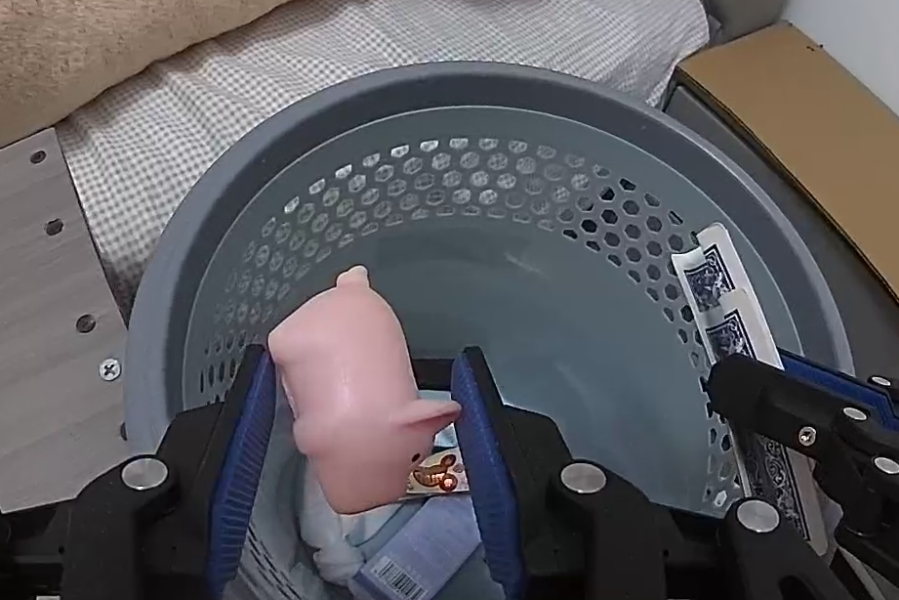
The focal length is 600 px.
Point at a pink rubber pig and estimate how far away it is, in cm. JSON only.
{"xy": [360, 419], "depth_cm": 10.7}
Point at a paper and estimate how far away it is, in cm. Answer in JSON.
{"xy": [729, 318], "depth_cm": 15.2}
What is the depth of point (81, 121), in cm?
41.1
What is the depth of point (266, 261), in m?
0.253
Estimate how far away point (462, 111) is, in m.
0.267
